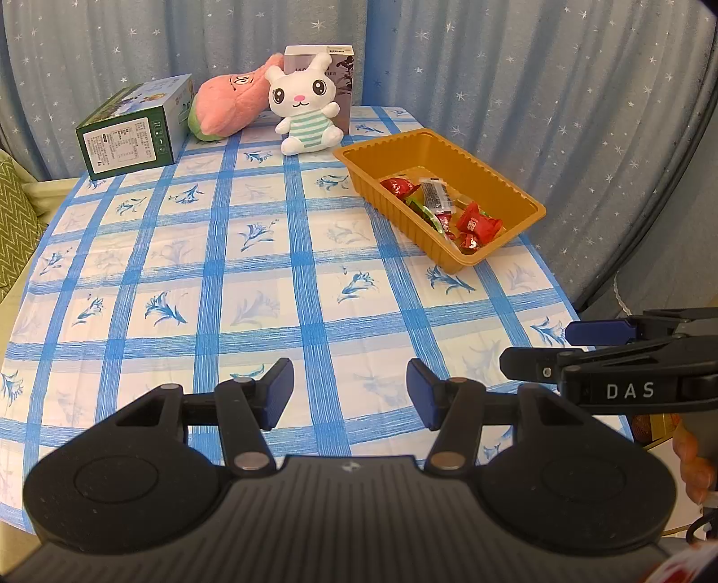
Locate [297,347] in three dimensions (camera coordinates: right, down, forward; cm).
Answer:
(-5.5, 6.7, 34.5)

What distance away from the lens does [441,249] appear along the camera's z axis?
394 millimetres

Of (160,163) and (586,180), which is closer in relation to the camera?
(160,163)

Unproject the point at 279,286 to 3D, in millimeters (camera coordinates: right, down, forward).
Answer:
(-84, 4, 394)

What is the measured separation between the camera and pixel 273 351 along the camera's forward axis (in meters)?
0.34

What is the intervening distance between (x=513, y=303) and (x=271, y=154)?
1.610 ft

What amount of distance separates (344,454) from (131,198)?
1.740ft

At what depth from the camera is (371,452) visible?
0.28m

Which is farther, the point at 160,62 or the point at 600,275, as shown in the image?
the point at 600,275

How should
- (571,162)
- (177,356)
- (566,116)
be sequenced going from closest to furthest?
(177,356), (566,116), (571,162)

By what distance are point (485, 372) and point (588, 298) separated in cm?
130.9

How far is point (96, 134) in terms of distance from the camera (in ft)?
1.50

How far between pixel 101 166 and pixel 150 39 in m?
0.44

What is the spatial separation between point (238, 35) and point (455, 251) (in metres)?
0.80

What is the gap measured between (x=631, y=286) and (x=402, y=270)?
115.4 cm

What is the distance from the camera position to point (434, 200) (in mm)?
487

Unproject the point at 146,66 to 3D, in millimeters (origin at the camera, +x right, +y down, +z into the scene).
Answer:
(-572, -612, 663)

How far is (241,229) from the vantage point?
17.82 inches

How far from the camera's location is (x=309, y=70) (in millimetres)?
514

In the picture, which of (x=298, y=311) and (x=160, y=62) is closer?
(x=298, y=311)

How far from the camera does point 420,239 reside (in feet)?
1.40

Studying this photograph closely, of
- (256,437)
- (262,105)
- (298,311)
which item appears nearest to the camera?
(256,437)

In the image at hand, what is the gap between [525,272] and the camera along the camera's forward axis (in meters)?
0.44
